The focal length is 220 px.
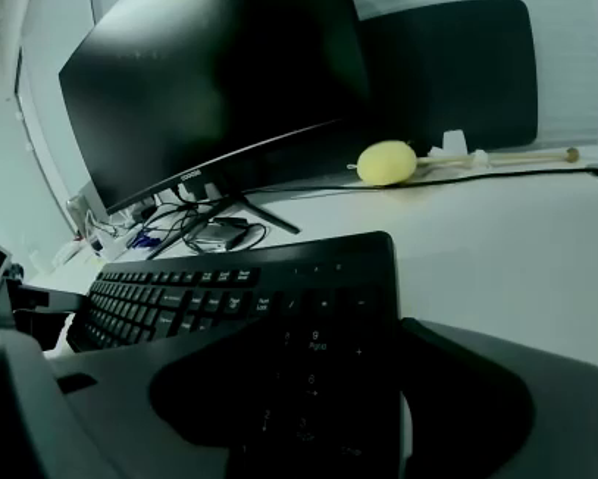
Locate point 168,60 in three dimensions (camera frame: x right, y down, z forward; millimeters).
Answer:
(-206, -254, 252)

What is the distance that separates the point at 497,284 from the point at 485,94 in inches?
11.60

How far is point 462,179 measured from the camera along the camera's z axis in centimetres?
24.7

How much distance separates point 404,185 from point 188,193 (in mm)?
522

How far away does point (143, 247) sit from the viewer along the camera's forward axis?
44.2cm

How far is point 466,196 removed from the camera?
0.221 m

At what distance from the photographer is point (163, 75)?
266mm

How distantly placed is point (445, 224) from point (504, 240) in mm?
63

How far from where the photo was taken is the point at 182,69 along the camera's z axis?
25.7cm

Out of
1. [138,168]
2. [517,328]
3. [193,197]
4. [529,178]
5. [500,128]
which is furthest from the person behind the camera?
[193,197]

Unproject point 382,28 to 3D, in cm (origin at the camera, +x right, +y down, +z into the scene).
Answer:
(10.8, -30.0, 21.9)

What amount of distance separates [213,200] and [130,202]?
7.01 inches

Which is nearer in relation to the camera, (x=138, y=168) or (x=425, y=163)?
(x=425, y=163)

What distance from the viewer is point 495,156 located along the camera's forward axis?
0.792ft

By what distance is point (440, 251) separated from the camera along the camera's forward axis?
180 mm

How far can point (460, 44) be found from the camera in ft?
0.620

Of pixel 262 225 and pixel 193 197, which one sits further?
pixel 193 197
